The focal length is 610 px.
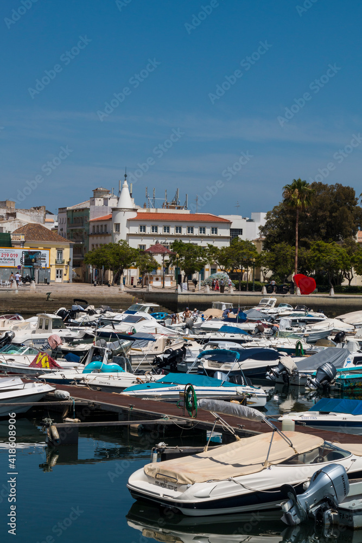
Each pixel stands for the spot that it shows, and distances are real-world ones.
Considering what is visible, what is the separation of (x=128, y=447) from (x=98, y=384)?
529 cm

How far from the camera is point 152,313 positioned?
51.8m

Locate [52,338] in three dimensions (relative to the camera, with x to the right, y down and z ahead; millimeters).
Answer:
(-6580, 3443, 31109)

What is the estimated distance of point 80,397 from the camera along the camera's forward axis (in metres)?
19.9

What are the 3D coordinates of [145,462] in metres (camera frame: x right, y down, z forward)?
(-0.93, 4.95, 15.66)

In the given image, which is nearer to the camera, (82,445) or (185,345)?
(82,445)

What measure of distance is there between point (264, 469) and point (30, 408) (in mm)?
10121

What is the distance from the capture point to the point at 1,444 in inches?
670

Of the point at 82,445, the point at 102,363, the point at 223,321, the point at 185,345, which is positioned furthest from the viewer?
the point at 223,321

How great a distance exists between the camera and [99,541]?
11031 mm

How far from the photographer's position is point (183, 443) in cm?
1773

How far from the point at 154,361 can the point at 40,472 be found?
14957 millimetres

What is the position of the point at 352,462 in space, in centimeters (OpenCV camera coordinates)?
(348, 388, 1230)

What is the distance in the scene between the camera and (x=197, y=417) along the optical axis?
57.9 feet

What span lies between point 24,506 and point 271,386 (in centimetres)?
1674

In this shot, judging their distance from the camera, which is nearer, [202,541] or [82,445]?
[202,541]

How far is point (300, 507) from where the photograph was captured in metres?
11.3

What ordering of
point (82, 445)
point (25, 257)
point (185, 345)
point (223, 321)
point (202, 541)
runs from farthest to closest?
point (25, 257) → point (223, 321) → point (185, 345) → point (82, 445) → point (202, 541)

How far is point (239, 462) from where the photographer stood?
12.1 meters

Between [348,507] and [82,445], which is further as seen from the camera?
[82,445]

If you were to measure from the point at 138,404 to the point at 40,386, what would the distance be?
125 inches

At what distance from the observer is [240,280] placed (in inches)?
2985

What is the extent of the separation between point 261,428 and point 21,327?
25.1 meters
